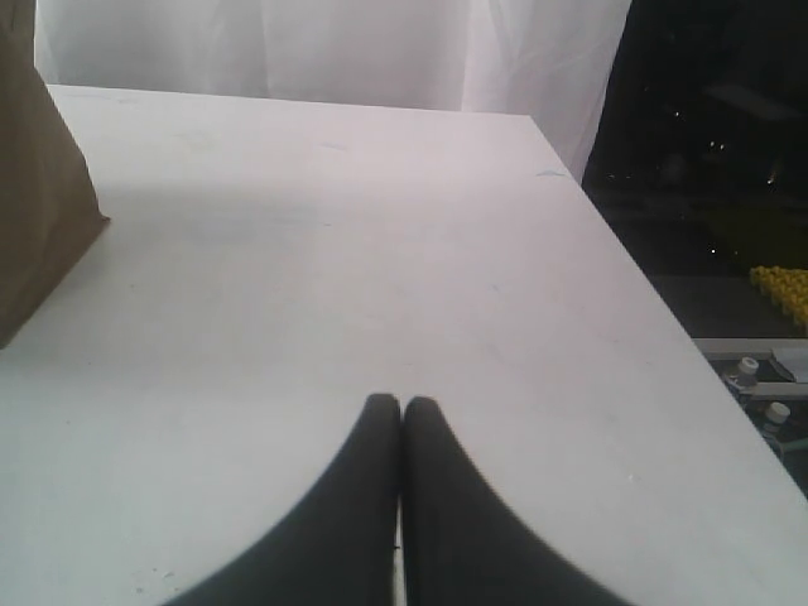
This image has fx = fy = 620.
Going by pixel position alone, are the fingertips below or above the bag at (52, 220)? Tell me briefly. In the 2D image, the fingertips are below the bag at (52, 220).
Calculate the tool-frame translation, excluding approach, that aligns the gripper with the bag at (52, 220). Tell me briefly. The gripper should go 21.7 centimeters left and 3.4 centimeters down.
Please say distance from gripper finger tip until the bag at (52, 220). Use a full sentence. The Euclidean distance from the gripper fingertips to the bag at (52, 220) is 35.9 centimeters.
